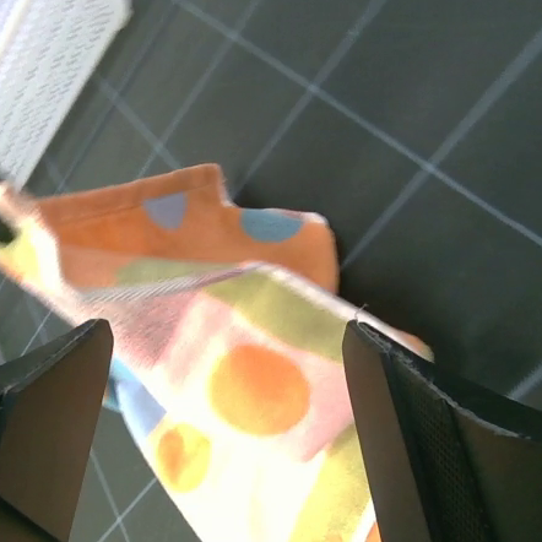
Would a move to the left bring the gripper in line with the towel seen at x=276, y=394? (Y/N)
N
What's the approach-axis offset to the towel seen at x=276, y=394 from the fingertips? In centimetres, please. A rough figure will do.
2 cm
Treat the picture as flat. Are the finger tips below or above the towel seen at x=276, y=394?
above
